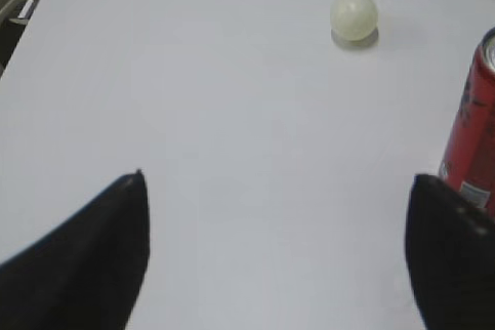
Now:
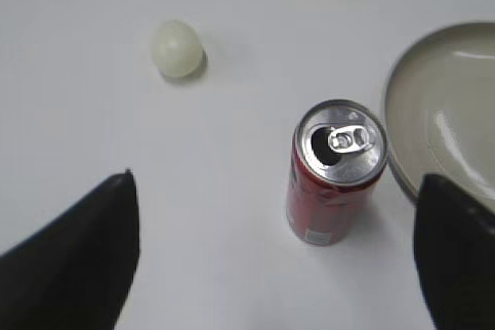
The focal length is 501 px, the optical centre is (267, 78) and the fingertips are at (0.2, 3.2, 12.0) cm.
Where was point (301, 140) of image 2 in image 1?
[486, 49]
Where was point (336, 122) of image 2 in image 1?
out of view
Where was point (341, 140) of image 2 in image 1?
out of view
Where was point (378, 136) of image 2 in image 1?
out of view
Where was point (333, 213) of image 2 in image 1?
out of view
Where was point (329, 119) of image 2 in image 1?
out of view
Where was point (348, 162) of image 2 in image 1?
out of view
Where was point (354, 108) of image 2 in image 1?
out of view
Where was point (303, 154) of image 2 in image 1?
[487, 59]
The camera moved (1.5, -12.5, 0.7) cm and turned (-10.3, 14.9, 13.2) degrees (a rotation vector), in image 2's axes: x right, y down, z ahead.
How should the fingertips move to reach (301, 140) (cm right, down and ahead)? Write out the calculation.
In image 1: (486, 49)
Lens distortion: small
Without the rotation = (486, 49) rotated by (10.3, -14.9, -13.2) degrees = (327, -71)
Shift in y = -71 - 140 = -211 px
Pixels from centre = -71 - 78 = -149 px
Depth = (focal length * move down - pixels from centre * move ahead) / shift = (501 * (-12.5) - (-149) * 0.7) / (-211) = (-6262.5 - (-104.3)) / (-211) = -6158.2 / (-211) = 29.2 cm
Right of the camera = (x - centre x) * depth / focal length = (301 - 267) * 29.2 / 501 = 2.0 cm
Down from the camera = (y - centre y) * depth / focal length = (140 - 78) * 29.2 / 501 = 3.6 cm
Offset = (right, down, depth) - fingertips = (2.0, 3.6, 29.2) - (0.2, 3.2, 12.0) = (1.8, 0.4, 17.2) cm
Would closing now pinch that exact spot? no
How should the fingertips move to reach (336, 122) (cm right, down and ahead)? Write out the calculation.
In image 1: out of view, so can't triangulate
Depth by eye: about 29.5 cm
Right of the camera = (x - centre x) * depth / focal length = (336 - 267) * 29.5 / 501 = 4.1 cm
Down from the camera = (y - centre y) * depth / focal length = (122 - 78) * 29.5 / 501 = 2.6 cm
Offset = (right, down, depth) - fingertips = (4.1, 2.6, 29.5) - (0.2, 3.2, 12.0) = (3.9, -0.6, 17.5) cm
Would closing now pinch that exact spot? no
